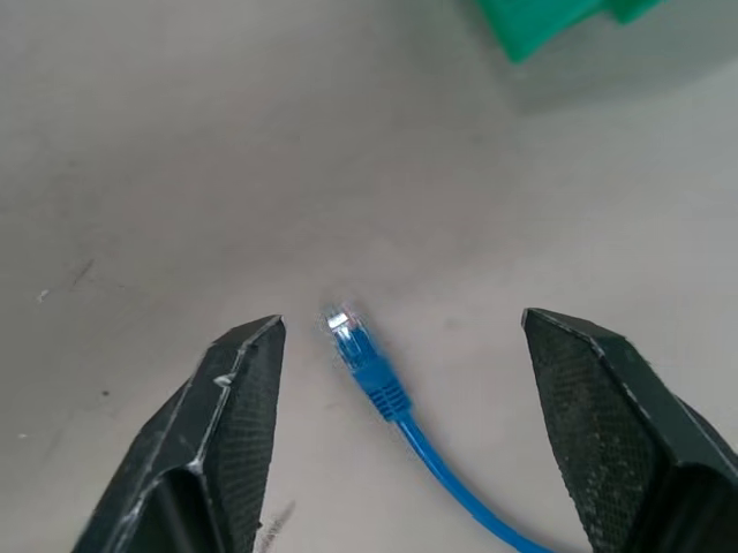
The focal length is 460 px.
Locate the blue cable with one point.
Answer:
(366, 366)

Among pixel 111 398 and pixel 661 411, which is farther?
pixel 111 398

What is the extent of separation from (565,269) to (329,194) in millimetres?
83

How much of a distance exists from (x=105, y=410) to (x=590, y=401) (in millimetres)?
134

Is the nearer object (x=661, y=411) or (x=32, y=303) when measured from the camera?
(x=661, y=411)

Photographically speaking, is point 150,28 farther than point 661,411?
Yes

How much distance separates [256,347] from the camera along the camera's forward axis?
0.270 ft

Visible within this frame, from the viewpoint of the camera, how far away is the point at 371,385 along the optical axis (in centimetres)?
13.8

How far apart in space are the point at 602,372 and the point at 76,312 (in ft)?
0.471

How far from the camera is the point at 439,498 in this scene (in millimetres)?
142

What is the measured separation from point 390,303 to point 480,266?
3.3 cm

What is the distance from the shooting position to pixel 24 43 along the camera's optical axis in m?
0.144

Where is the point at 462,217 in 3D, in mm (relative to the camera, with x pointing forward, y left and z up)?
(154, -34, 20)

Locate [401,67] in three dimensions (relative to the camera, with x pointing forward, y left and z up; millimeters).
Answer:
(156, -13, 72)

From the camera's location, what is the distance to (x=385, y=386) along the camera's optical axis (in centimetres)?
13.9

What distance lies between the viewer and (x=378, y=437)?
0.468 ft

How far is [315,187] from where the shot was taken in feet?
0.494

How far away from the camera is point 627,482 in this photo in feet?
0.212
